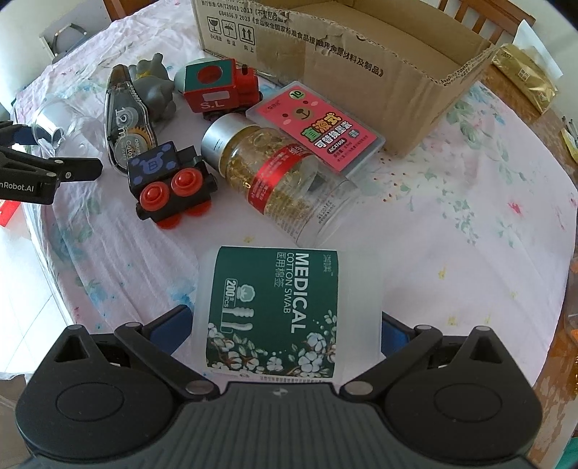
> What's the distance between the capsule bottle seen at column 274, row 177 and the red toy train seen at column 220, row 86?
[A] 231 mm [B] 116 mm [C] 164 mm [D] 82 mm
[D] 82 mm
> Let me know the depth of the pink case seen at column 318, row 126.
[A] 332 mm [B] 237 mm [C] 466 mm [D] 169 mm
[D] 169 mm
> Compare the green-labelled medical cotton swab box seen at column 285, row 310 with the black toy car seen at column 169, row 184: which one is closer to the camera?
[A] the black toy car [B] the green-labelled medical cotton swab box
[B] the green-labelled medical cotton swab box
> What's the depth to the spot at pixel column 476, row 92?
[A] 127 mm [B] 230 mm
[B] 230 mm
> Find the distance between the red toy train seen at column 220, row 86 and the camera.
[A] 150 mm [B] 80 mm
[A] 150 mm
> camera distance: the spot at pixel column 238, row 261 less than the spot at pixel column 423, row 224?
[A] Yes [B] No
[A] Yes
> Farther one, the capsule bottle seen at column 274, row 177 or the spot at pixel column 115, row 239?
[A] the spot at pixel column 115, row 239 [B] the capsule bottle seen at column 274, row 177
[A] the spot at pixel column 115, row 239
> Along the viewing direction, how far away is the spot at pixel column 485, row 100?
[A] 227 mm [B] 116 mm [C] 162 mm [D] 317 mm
[A] 227 mm
